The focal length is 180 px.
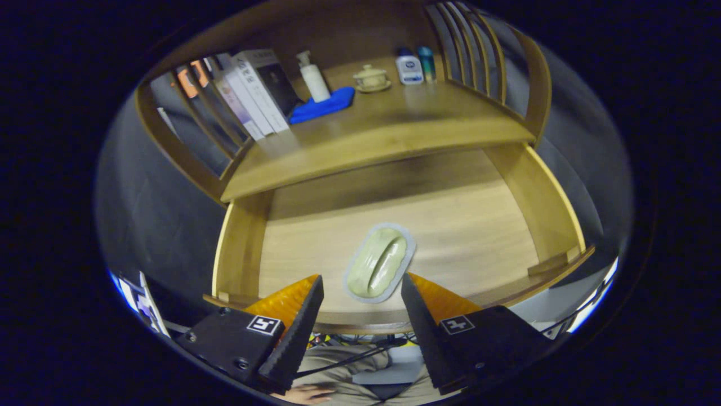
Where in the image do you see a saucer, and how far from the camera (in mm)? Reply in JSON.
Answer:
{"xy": [373, 90], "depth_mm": 348}

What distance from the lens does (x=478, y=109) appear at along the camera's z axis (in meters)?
0.23

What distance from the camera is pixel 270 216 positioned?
1.204 feet

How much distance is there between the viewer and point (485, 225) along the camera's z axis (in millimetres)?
245

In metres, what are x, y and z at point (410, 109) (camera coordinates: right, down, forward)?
(0.079, -0.195, 0.268)

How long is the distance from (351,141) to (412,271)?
22.8 cm

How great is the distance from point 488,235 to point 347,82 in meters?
0.53

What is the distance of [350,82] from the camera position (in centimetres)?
38.2

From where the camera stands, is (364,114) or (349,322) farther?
(364,114)

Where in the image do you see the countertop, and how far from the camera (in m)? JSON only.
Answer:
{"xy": [394, 132], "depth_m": 0.229}

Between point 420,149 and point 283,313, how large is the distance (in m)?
0.22

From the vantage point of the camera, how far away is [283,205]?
1.232 feet

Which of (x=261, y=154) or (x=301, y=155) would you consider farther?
(x=261, y=154)

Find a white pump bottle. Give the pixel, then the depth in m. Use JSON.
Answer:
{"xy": [313, 78], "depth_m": 0.321}

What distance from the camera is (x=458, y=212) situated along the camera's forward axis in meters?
0.27

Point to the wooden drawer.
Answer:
(524, 192)

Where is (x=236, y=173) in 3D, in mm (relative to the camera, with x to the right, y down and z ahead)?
(-254, -73, 286)

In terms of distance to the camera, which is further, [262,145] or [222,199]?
[262,145]

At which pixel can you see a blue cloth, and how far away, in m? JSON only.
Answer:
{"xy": [324, 105], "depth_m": 0.329}

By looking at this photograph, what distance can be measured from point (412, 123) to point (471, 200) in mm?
177

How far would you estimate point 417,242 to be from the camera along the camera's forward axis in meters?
0.26

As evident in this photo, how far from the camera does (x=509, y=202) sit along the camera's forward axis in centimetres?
25.0
